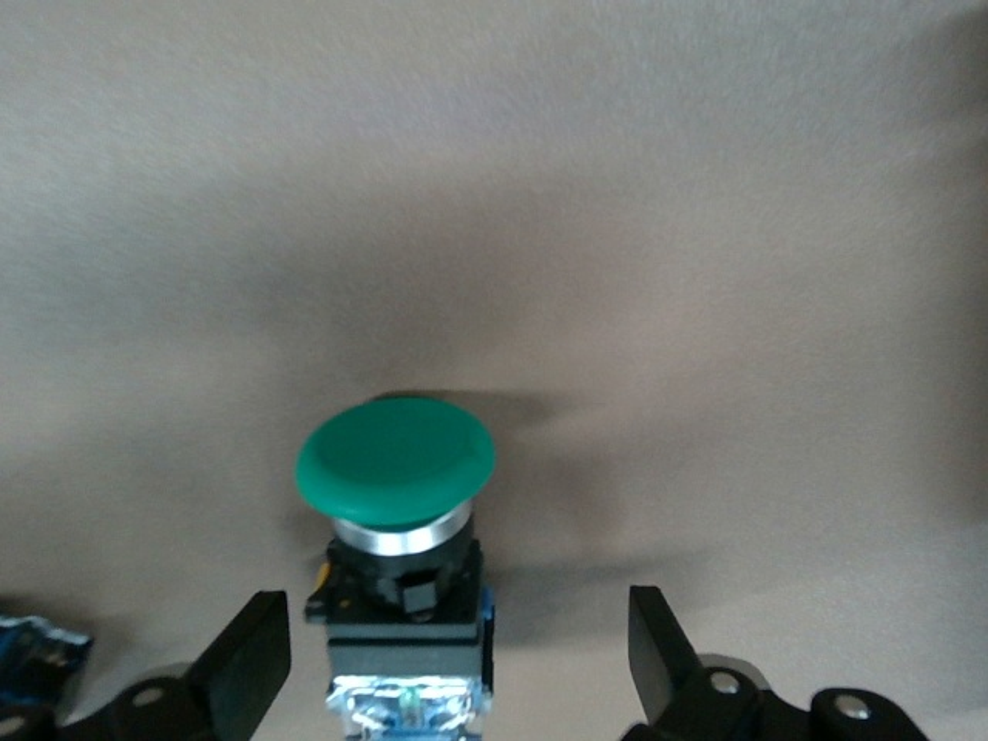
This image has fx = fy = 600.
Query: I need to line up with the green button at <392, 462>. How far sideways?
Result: Looks like 1.0 centimeters to the left.
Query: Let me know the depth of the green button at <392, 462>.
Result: Approximately 11.5 centimeters.
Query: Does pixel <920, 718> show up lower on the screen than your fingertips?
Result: Yes.
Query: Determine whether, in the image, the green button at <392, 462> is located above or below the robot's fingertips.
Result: The green button at <392, 462> appears above the robot's fingertips in the image.
